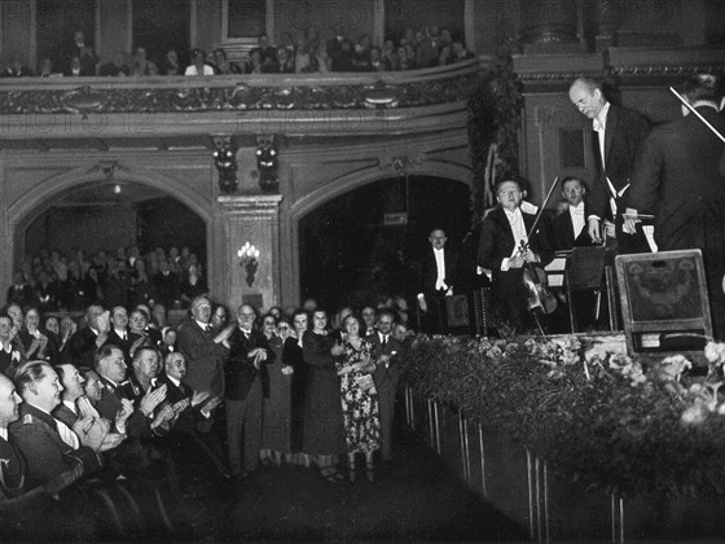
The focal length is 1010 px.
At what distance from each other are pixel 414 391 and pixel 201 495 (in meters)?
3.77

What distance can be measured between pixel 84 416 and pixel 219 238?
12.2 metres

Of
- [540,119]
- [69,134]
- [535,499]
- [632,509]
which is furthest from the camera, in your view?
[69,134]

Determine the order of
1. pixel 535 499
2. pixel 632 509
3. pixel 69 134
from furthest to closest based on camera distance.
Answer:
pixel 69 134, pixel 535 499, pixel 632 509

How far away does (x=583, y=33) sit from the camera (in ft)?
41.7

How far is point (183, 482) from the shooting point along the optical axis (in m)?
6.60

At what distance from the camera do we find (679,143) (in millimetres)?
6232

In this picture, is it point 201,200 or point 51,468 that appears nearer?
point 51,468

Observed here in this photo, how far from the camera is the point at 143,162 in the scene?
17771 mm

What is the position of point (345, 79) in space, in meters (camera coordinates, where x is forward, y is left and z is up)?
(16.23, 0.28, 3.10)

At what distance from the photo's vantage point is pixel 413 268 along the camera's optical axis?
58.0 ft

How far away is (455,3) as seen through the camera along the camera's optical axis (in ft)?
55.1

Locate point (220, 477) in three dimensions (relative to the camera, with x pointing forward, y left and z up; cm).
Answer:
(773, 109, -158)

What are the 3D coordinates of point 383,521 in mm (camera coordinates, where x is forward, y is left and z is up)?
(6441, -137, -1594)

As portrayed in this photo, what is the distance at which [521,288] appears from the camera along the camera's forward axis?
316 inches

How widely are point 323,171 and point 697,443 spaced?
14.2m

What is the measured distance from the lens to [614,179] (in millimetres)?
7314

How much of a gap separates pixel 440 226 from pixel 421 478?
404 inches

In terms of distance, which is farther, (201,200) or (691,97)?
(201,200)

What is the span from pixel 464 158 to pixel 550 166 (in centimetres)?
468

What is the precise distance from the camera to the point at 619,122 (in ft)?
24.3

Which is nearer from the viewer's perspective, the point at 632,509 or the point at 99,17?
the point at 632,509

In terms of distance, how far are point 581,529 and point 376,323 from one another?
5.72 meters
